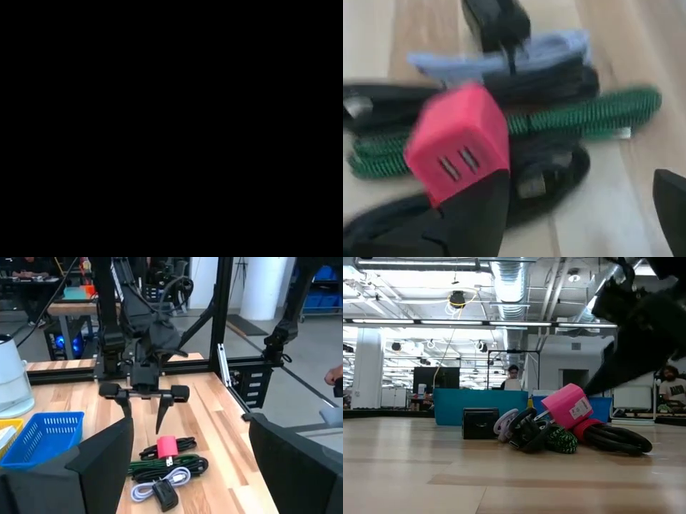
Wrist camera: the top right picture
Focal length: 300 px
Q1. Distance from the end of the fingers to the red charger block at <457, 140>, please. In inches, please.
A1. 1.9 inches from the fingertips.

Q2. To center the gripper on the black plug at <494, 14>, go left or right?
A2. Hmm, left.

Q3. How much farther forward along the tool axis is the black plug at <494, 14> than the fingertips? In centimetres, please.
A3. 9.6 centimetres.

